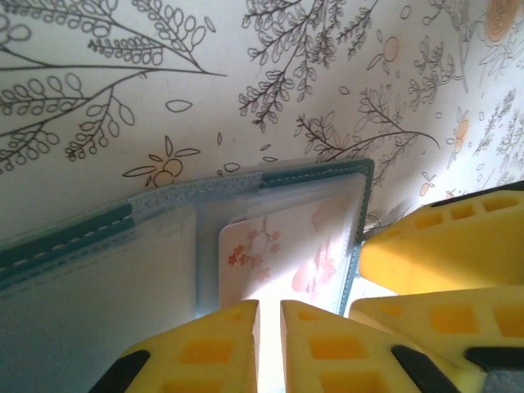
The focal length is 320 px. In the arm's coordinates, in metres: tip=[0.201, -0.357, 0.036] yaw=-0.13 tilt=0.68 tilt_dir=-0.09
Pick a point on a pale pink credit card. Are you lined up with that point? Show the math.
Pale pink credit card: at (278, 246)
Spot straight below the gripper: (241, 287)
Gap right in the picture ≈ 0.017 m
Gap up in the picture ≈ 0.009 m
Picture right, in the arm's axes = (cos(yaw), sin(yaw)) = (cos(-0.13), sin(-0.13)) = (0.992, -0.130)
Picture up, in the arm's axes = (-sin(yaw), cos(yaw)) = (0.130, 0.992)
Move = gap right × picture right + gap up × picture up = 0.017 × (0.992, -0.130) + 0.009 × (0.130, 0.992) = (0.018, 0.007) m
New position = tip + move = (0.201, -0.357) + (0.018, 0.007) = (0.219, -0.350) m
Distance to move = √(0.018² + 0.007²) = 0.019 m
Lined up (within 0.02 m)? 0.019 < 0.02, so yes
